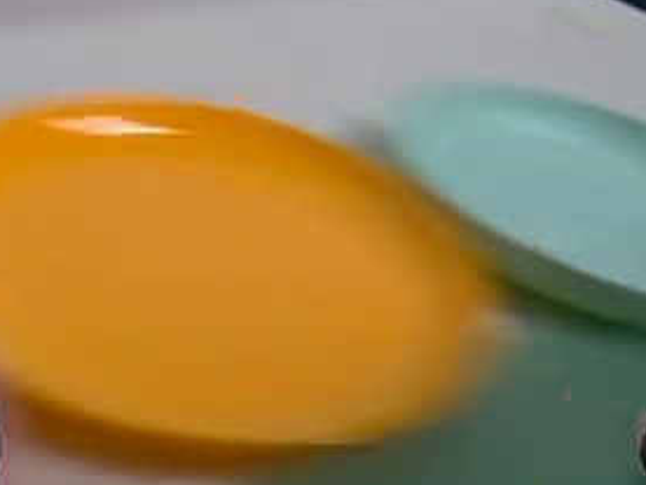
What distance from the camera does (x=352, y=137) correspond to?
1.458ft

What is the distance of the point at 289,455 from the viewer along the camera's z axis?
0.830 feet

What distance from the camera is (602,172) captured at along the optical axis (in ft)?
1.545

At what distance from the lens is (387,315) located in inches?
12.79

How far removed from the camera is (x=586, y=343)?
341 millimetres

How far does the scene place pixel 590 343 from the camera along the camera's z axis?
1.121 ft

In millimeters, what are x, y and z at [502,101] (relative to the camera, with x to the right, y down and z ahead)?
(89, -69, 487)

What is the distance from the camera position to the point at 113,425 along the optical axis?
0.243m

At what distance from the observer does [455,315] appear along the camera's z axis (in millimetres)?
324

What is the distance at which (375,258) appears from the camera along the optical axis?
35.3 centimetres

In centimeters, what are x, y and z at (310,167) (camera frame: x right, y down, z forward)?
(-0.6, -3.0, 39.1)

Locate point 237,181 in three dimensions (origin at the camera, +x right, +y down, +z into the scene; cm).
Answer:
(-3.5, -2.4, 37.8)
